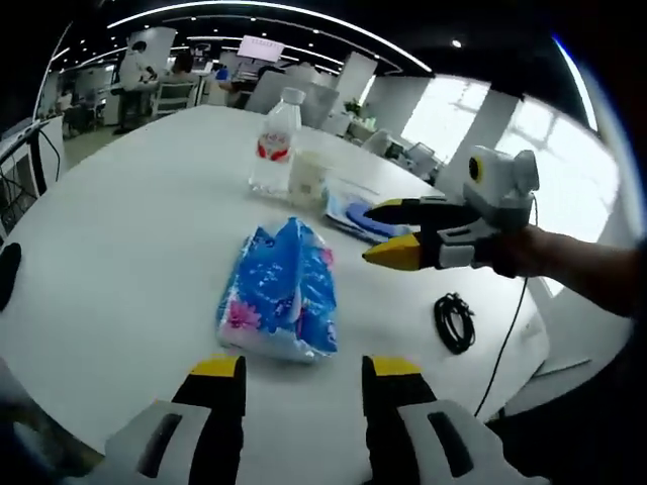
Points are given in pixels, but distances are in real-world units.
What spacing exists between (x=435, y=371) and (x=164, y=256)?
32.9 centimetres

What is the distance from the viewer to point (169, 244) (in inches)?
7.75

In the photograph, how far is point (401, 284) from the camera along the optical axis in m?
0.275

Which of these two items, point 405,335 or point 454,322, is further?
point 454,322

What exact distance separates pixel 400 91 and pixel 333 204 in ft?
17.120

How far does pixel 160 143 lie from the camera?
335 millimetres

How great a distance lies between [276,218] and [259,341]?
0.170 m

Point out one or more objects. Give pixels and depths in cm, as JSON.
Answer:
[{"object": "tissue pack", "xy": [278, 292], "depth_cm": 17.2}]

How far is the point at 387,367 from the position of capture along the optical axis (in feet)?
0.277

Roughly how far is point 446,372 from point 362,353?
12.6cm

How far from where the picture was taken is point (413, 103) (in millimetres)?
3207

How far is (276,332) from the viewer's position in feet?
0.489

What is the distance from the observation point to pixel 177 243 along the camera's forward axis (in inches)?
7.94

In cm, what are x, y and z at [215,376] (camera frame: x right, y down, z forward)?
(-4.3, 5.4, 7.5)

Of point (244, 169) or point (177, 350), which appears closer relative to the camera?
point (177, 350)

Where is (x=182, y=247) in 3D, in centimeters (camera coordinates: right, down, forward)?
(-14.2, -0.6, 20.1)

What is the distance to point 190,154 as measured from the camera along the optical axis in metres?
0.333

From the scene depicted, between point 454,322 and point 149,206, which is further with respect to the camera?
point 454,322
